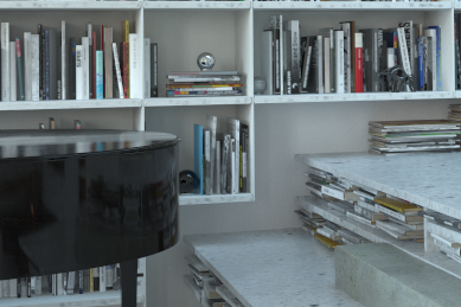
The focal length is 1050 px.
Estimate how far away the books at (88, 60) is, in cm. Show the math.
Edge pixels: (89, 22), (88, 98)
Actual size ≈ 29.2 cm
Size in the image = √((89 - 88)² + (98 - 22)²) = 76 px
Distance from the camera = focal length · actual size / size in the image = 1050 · 29.2 / 76 = 403.4 cm
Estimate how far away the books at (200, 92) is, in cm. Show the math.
Edge pixels: (167, 92), (241, 91)
Actual size ≈ 29.3 cm
Size in the image = √((241 - 167)² + (92 - 91)²) = 74 px
Distance from the camera = focal length · actual size / size in the image = 1050 · 29.3 / 74 = 415.7 cm
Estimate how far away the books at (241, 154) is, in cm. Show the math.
Edge pixels: (242, 125), (242, 191)
Actual size ≈ 26.2 cm
Size in the image = 191 - 125 = 66 px
Distance from the camera = focal length · actual size / size in the image = 1050 · 26.2 / 66 = 416.8 cm
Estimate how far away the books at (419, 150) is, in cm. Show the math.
Edge pixels: (368, 151), (459, 150)
Actual size ≈ 38.6 cm
Size in the image = √((459 - 368)² + (151 - 150)²) = 91 px
Distance from the camera = focal length · actual size / size in the image = 1050 · 38.6 / 91 = 445.4 cm
